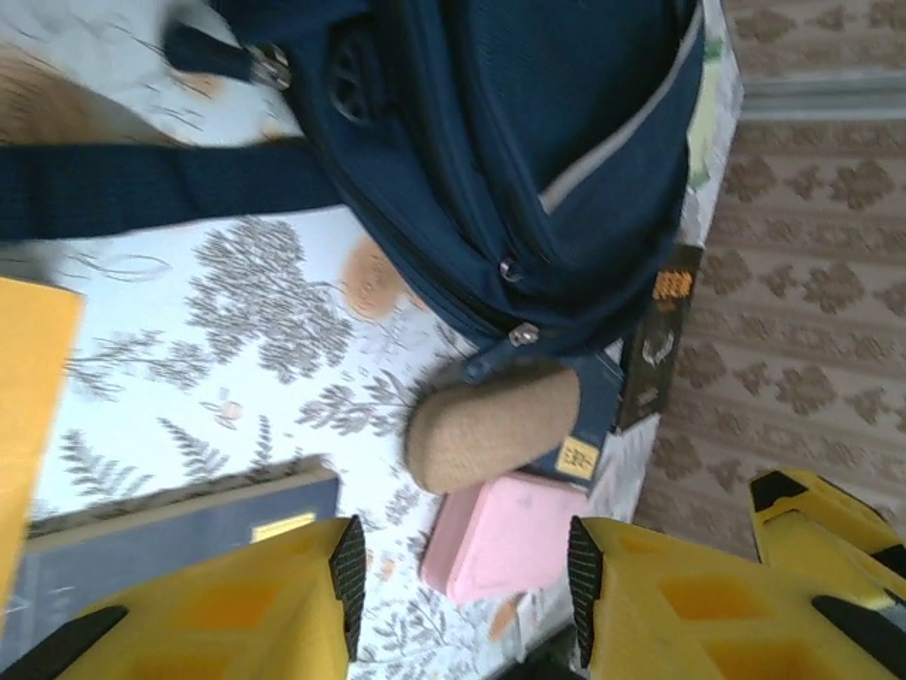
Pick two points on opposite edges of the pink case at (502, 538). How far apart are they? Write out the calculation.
Physical span: about 9.0 cm
Opposite edges: (482, 600), (524, 476)
Span in the image = sqrt((524 - 482)^2 + (600 - 476)^2) = 131 px
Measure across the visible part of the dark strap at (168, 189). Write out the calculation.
Physical span: about 2.4 cm
Opposite edges: (167, 146), (170, 224)
Span in the image = sqrt((170 - 167)^2 + (224 - 146)^2) = 78 px
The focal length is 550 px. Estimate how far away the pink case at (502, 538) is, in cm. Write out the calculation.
Distance = focal length * physical span / span in the image = 550 * 9.0 / 131 = 37.8 cm
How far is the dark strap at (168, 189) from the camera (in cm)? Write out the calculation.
Distance = focal length * physical span / span in the image = 550 * 2.4 / 78 = 16.9 cm
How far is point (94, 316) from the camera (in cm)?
17.4
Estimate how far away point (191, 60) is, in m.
0.17
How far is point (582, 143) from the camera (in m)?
0.26
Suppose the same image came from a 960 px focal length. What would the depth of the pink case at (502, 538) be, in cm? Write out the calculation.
Distance = focal length * physical span / span in the image = 960 * 9.0 / 131 = 66.0 cm
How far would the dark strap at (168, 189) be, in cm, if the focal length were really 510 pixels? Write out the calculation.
Distance = focal length * physical span / span in the image = 510 * 2.4 / 78 = 15.7 cm
